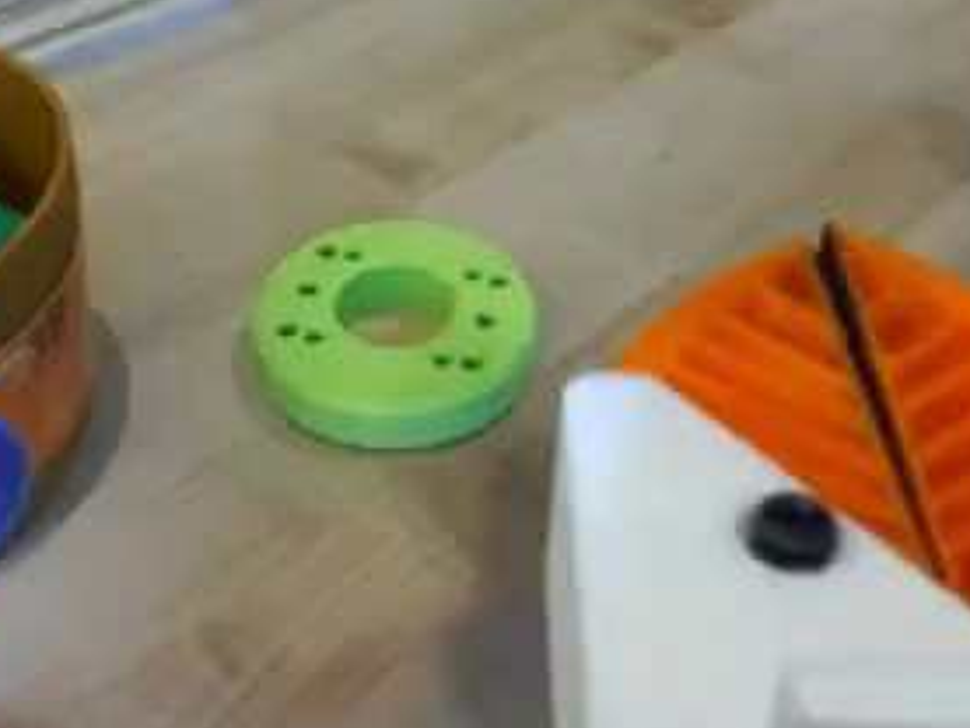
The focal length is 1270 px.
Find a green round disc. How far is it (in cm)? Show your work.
Pixel: (390, 330)
Edges: (250, 334), (534, 334)
Span in pixels = 534 − 250 = 284 px
True span ≈ 8.6 cm
Distance = focal length × true span ÷ span in pixels = 1270 × 8.6 ÷ 284 = 38.5 cm
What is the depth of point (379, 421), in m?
0.365
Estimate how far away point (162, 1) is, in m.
0.556
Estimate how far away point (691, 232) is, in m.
0.462
